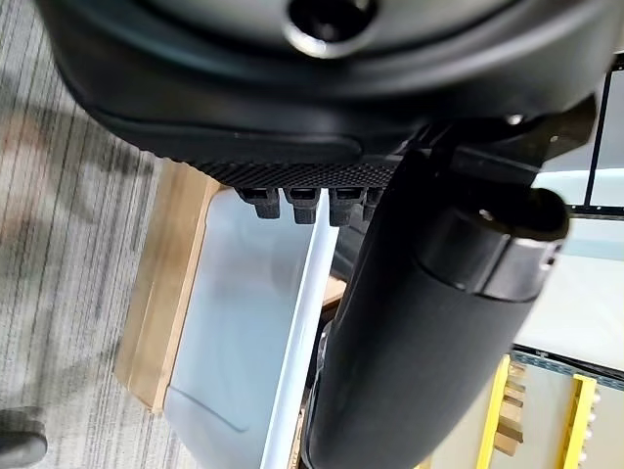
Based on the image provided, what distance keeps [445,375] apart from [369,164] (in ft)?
0.20

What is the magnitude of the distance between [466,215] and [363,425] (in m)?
0.07

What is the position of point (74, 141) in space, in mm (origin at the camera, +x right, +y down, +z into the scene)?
(-411, -161, 542)

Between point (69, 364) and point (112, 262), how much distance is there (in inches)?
8.04

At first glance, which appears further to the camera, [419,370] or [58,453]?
[58,453]

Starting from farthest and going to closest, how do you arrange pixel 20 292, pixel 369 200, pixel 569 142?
1. pixel 20 292
2. pixel 369 200
3. pixel 569 142

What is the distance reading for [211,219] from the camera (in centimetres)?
61.5

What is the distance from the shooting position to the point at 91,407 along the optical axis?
61.0 centimetres

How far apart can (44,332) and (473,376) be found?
71.2 centimetres

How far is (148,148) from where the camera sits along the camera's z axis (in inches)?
2.65

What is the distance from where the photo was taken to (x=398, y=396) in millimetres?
82

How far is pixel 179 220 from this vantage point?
675mm

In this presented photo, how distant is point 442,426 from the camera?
0.09 m

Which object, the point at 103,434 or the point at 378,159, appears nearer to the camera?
the point at 378,159

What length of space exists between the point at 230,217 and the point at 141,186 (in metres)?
0.21

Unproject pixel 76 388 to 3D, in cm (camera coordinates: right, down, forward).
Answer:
(-45.7, 29.9, 58.7)

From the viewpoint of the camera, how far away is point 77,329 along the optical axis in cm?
57.9

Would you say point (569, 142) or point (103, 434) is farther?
point (103, 434)

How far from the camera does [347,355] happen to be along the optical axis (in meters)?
0.09

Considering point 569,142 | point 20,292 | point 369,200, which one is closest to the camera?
point 569,142

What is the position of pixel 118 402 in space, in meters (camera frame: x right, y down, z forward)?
(-0.415, 0.363, 0.647)

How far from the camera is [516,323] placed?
2.85 inches

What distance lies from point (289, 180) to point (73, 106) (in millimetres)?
620
